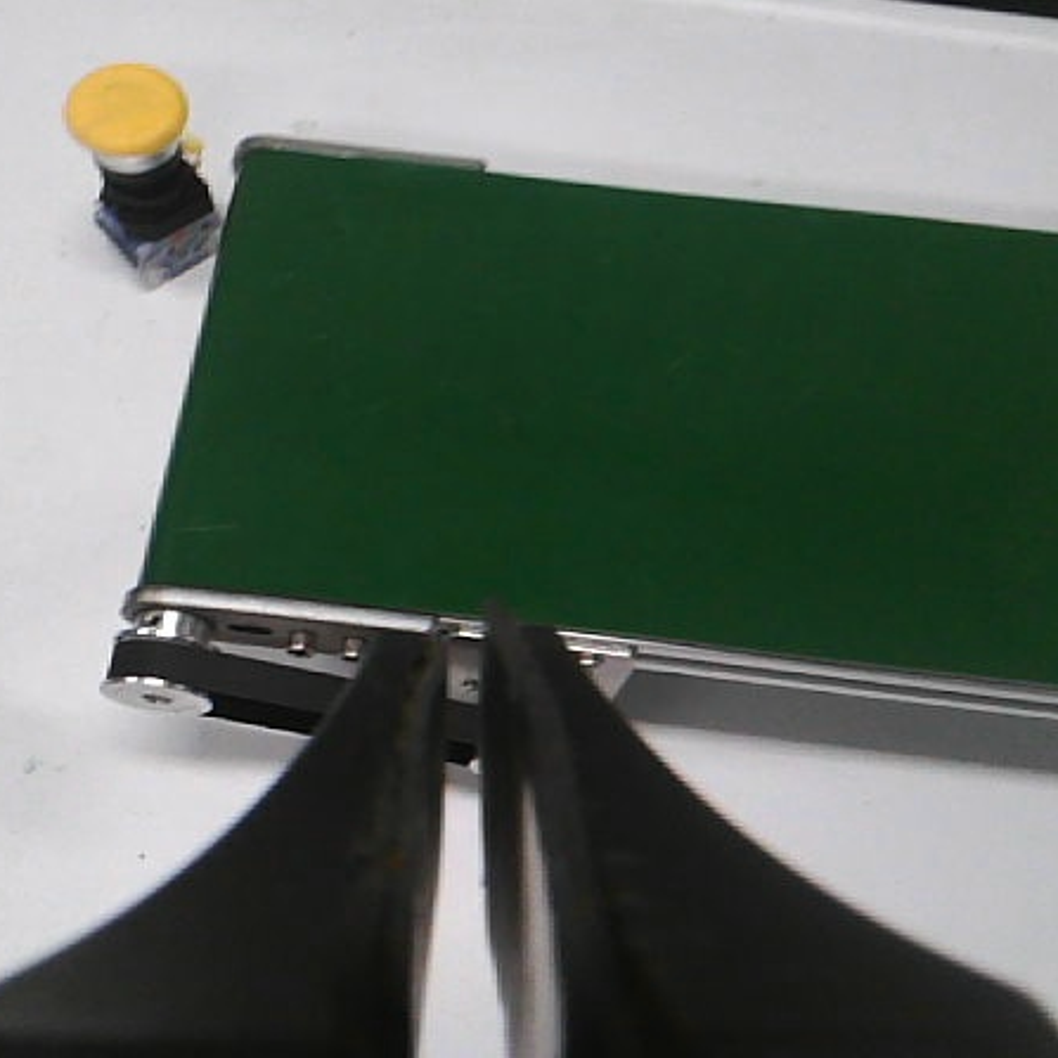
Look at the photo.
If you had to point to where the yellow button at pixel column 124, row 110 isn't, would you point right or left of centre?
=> right
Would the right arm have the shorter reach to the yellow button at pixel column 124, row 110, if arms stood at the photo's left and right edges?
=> no
